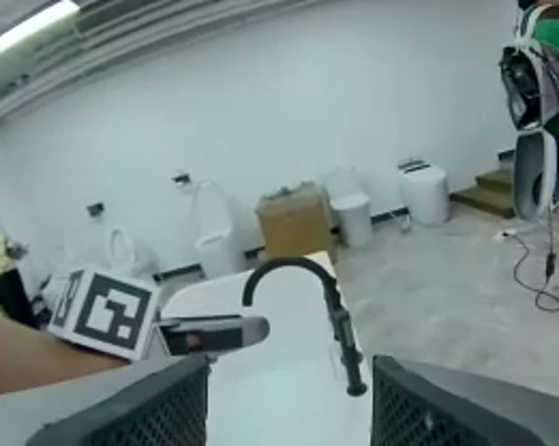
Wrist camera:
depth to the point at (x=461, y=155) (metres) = 3.32
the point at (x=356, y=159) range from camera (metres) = 3.36
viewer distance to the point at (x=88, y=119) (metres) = 3.28
